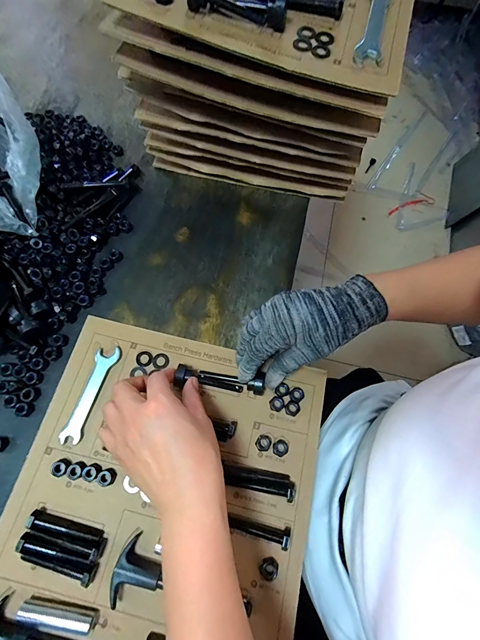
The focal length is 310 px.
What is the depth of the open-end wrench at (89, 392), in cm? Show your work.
Opposite edges: (117, 346), (70, 442)
Physical size across the line of sight ~ 12.4 cm
Size in the image = sqrt((117 - 70)**2 + (442 - 346)**2) = 107 px
Distance from the camera = focal length * physical size / size in the image = 310 * 12.4 / 107 = 35.9 cm
